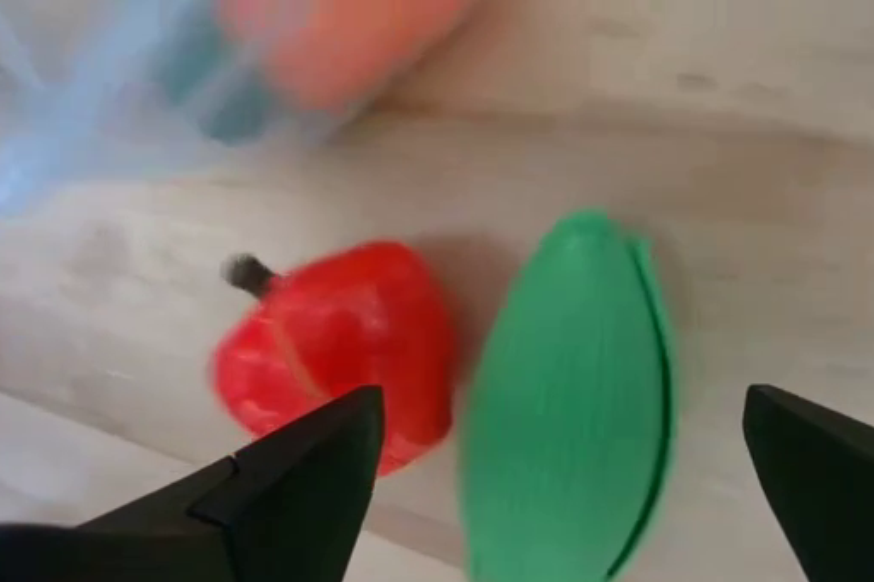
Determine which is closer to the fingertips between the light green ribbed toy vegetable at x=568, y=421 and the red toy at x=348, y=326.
The light green ribbed toy vegetable.
